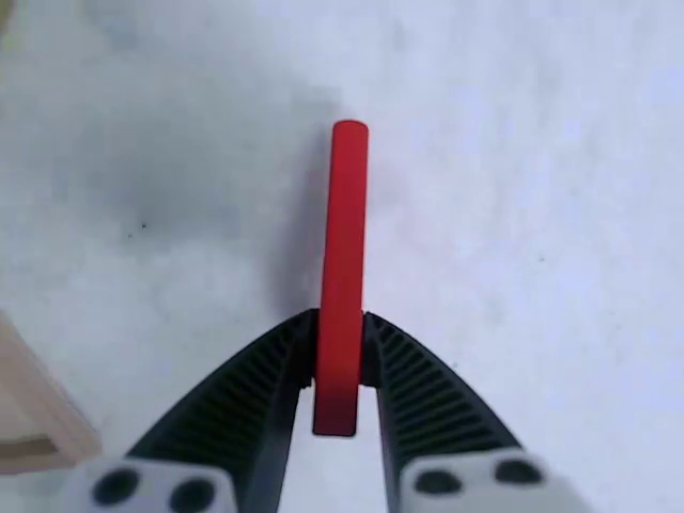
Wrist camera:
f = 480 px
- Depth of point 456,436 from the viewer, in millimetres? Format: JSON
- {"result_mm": 86}
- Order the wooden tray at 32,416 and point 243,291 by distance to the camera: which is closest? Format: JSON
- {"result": "point 243,291"}
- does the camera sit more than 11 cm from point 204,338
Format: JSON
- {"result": true}
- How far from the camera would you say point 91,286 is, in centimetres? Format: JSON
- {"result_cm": 15.3}
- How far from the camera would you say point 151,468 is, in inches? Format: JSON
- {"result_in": 2.9}
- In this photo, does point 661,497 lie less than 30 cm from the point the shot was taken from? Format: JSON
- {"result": true}
